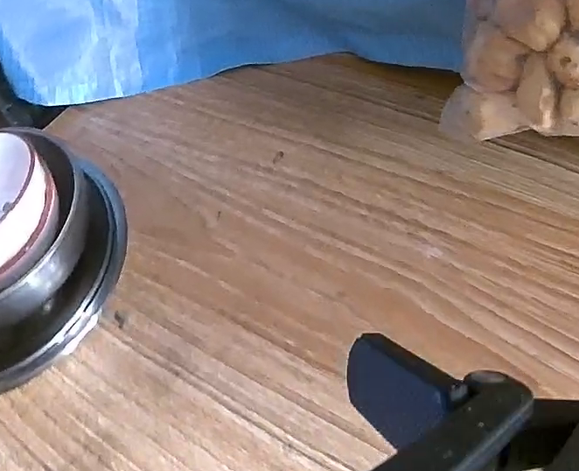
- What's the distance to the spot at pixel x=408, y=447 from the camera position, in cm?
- I'd estimate 7.7 cm.
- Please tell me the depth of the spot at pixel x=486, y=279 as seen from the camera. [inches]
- Looks like 11.6 in.
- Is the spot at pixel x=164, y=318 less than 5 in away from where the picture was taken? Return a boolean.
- False
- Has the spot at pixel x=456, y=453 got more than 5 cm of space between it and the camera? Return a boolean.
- True
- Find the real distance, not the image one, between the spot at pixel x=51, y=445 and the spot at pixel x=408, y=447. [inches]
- The distance is about 9.6 in.
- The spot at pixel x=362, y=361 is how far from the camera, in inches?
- 5.1 in or so.
